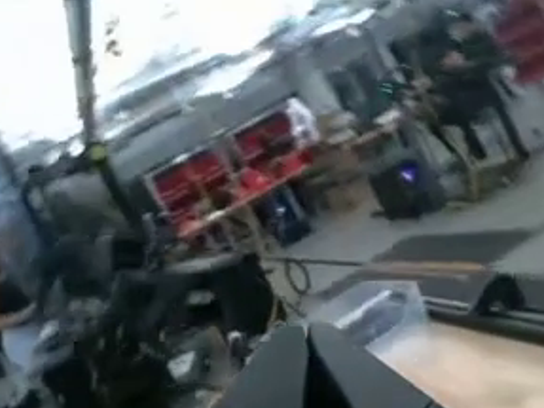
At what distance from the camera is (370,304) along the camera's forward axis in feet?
2.708

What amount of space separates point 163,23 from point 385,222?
2.327m

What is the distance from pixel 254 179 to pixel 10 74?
1920 millimetres

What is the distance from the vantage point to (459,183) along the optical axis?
16.442 feet

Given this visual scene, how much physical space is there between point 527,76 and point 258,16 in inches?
85.97

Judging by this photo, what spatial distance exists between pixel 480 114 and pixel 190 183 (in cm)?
236.7

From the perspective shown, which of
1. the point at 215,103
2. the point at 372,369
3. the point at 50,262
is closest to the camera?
the point at 372,369

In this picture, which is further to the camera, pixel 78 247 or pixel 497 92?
pixel 497 92

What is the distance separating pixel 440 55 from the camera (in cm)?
491.4

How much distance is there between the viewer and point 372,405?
72 millimetres

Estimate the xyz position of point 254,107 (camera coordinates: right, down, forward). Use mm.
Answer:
(-136, -746, 4835)

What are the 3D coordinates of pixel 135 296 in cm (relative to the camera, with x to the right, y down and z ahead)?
(-13.5, 9.2, 59.6)

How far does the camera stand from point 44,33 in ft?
13.705

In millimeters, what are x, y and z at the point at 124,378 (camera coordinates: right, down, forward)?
(-174, 205, 701)

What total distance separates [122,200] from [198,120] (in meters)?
3.167

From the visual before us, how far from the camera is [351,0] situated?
4.836 m

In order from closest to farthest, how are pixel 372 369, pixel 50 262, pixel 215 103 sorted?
pixel 372 369 < pixel 50 262 < pixel 215 103

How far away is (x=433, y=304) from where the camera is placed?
0.798 metres

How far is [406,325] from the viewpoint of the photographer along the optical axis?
0.809 m

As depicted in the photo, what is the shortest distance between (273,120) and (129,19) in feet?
4.272

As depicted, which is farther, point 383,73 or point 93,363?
point 383,73

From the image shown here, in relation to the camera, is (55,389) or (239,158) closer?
(55,389)

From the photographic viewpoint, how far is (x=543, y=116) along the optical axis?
16.457 feet
